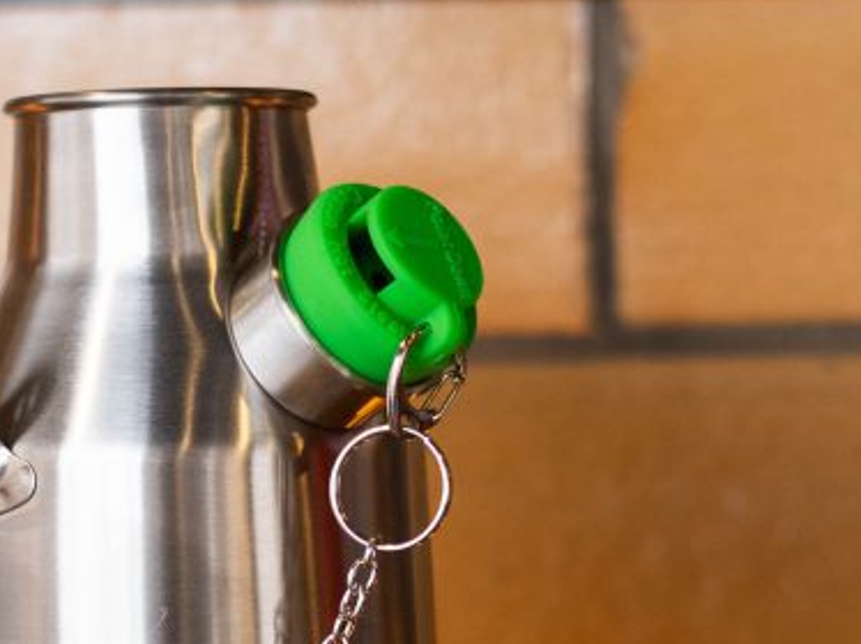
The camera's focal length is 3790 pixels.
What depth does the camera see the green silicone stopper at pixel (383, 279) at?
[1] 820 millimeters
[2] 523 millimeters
[1] 820 millimeters
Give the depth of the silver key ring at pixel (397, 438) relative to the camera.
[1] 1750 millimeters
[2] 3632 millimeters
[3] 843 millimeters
[3] 843 millimeters
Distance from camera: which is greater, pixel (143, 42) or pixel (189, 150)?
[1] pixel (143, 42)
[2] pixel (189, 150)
[1] pixel (143, 42)
